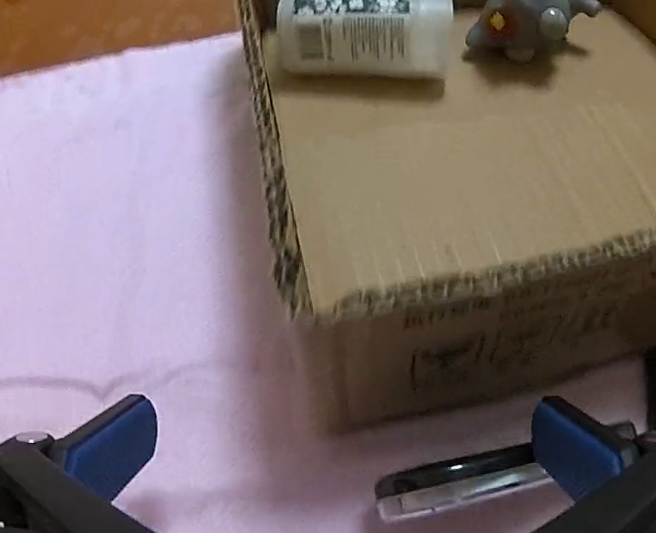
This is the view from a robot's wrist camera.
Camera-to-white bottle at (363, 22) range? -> 9.7 inches
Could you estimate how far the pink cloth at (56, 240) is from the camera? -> 9.4 inches
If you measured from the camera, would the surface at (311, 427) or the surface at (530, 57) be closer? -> The surface at (311, 427)
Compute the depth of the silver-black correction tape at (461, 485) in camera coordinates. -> 5.7 inches
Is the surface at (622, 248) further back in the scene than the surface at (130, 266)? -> No
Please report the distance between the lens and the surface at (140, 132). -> 11.0 inches
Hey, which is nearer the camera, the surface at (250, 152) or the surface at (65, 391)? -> The surface at (65, 391)
